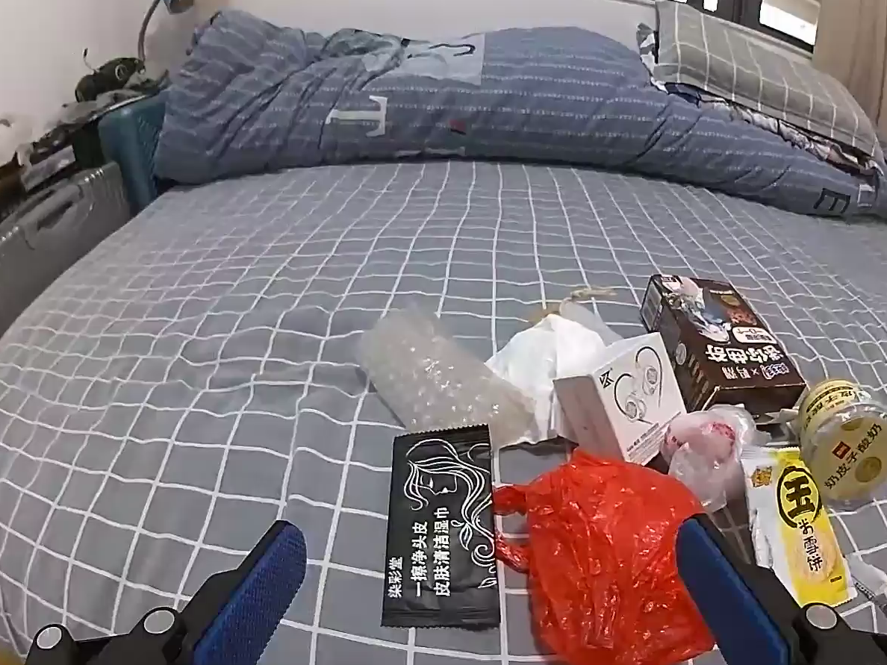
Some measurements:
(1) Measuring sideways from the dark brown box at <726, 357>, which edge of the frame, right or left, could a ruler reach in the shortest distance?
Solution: right
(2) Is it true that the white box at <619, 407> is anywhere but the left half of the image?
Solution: yes
